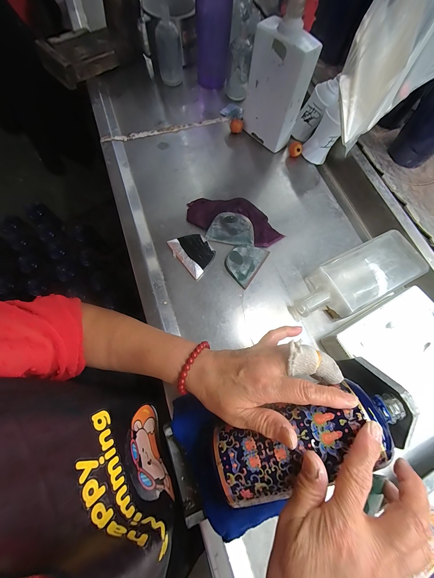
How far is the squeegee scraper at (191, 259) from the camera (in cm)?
41.2
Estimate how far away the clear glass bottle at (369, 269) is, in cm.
38.1
